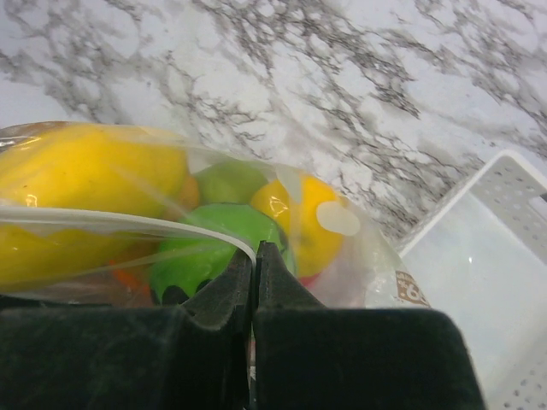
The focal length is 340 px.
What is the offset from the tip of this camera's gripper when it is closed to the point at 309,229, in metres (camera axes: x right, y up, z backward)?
(0.025, 0.007, -0.044)

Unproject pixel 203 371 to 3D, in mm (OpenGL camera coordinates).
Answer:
(-10, -24, -48)

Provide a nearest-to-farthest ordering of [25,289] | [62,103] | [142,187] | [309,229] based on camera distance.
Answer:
[25,289]
[142,187]
[309,229]
[62,103]

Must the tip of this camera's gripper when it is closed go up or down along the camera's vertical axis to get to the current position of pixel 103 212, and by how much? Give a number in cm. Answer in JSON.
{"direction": "up", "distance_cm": 1.8}

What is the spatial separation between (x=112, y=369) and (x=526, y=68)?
0.613m

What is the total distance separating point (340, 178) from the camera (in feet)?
1.365

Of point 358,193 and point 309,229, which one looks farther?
point 358,193

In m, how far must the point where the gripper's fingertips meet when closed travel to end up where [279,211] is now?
0.039

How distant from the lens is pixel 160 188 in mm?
153

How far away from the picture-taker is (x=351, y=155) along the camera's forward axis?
424mm

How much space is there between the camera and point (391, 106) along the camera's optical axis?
0.443m

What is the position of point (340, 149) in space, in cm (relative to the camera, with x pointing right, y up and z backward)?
(8.2, 7.3, -42.5)

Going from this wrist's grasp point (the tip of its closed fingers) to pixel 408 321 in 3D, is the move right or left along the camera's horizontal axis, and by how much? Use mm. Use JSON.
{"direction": "right", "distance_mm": 19}

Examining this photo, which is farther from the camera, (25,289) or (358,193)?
(358,193)

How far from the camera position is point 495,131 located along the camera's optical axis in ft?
1.460

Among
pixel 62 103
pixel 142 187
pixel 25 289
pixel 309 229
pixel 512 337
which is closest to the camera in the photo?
pixel 25 289

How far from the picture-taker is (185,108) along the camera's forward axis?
424mm

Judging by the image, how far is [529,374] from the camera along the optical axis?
14.72 inches

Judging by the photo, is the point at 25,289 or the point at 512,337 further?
the point at 512,337

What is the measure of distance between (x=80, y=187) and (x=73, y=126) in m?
0.032

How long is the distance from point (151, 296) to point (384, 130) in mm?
372

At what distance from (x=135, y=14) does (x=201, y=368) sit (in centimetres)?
52.6

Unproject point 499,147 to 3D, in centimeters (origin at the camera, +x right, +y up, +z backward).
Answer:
(29.7, 8.0, -44.0)

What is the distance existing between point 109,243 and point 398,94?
1.396 feet

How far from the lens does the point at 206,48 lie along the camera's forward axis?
0.445m

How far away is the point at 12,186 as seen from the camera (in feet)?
0.354

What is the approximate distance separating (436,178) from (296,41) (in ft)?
0.857
